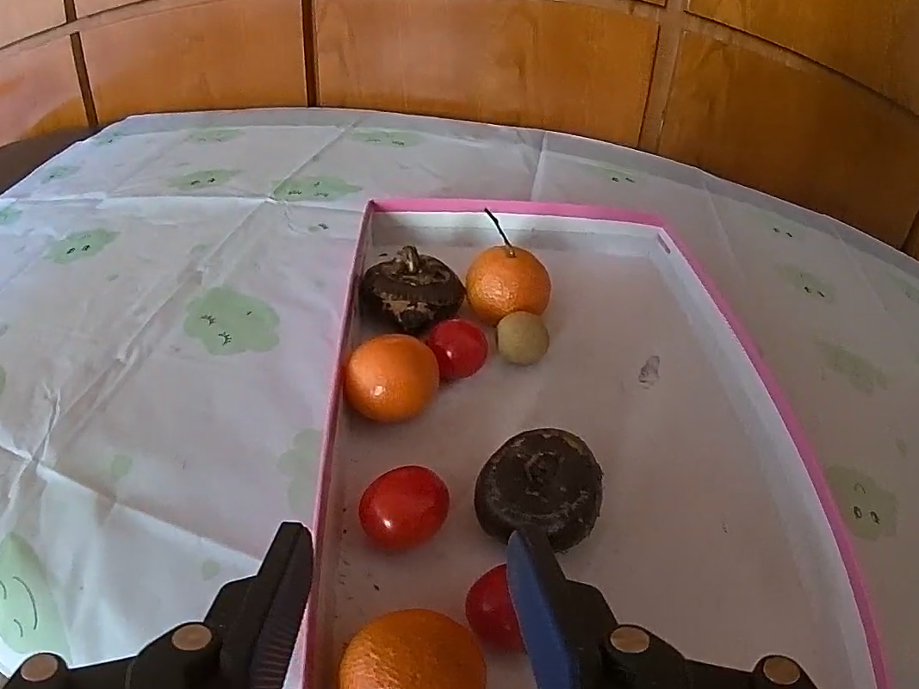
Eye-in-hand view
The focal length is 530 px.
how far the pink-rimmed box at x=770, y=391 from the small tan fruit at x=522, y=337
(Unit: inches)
4.6 in

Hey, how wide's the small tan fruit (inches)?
0.9 in

